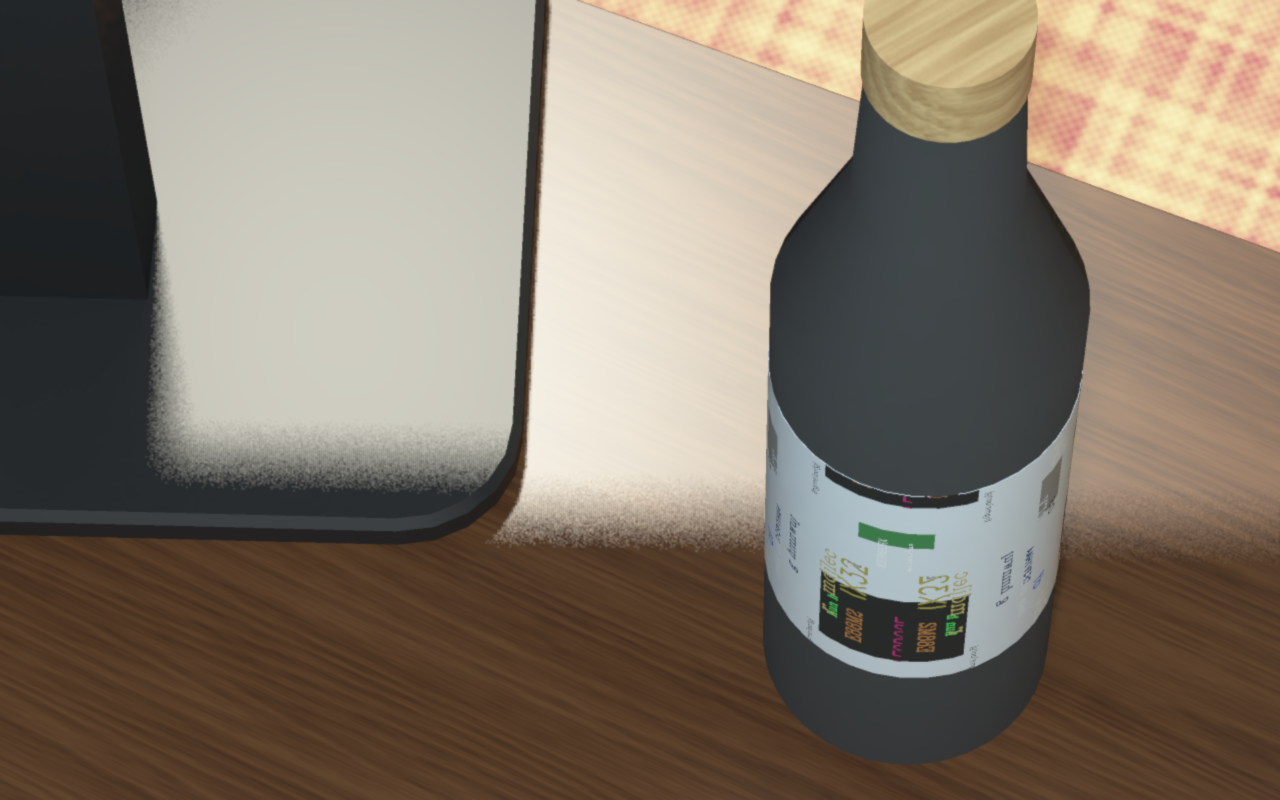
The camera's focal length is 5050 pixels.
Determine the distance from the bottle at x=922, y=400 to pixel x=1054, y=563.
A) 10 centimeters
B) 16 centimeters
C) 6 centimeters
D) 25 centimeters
A)

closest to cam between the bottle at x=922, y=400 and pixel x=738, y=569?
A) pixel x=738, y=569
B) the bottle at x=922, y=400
B)

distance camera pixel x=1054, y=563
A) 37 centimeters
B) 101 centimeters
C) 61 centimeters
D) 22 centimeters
B)

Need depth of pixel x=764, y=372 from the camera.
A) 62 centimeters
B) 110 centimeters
B)

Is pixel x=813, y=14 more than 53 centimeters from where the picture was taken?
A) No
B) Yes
B)

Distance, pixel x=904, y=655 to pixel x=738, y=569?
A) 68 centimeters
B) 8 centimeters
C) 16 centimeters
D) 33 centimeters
B)

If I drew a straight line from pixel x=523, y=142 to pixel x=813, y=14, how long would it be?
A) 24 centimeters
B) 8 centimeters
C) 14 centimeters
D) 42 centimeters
B)

